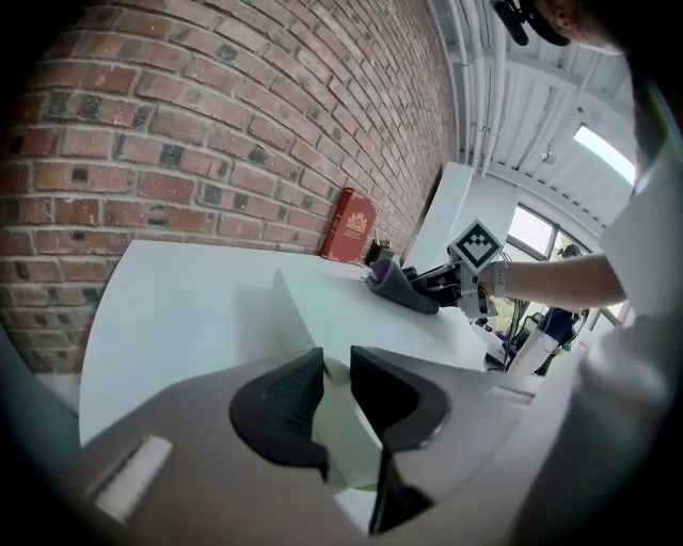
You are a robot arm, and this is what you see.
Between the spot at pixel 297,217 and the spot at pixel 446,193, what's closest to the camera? spot at pixel 297,217
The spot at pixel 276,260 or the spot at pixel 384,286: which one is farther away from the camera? spot at pixel 276,260
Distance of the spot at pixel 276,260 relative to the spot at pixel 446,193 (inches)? 65.9
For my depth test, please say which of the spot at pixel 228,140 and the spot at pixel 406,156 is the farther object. spot at pixel 406,156
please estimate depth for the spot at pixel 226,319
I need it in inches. 6.7
